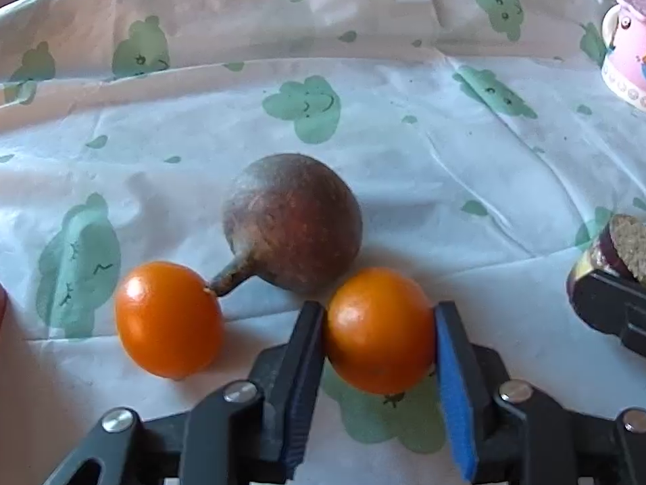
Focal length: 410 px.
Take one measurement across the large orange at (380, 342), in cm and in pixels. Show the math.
True span ≈ 3.6 cm
Edge pixels: (380, 268), (380, 394)
Apparent span = 394 - 268 = 126 px
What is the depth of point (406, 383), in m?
0.11
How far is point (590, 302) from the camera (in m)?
0.12
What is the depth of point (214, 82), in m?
0.23
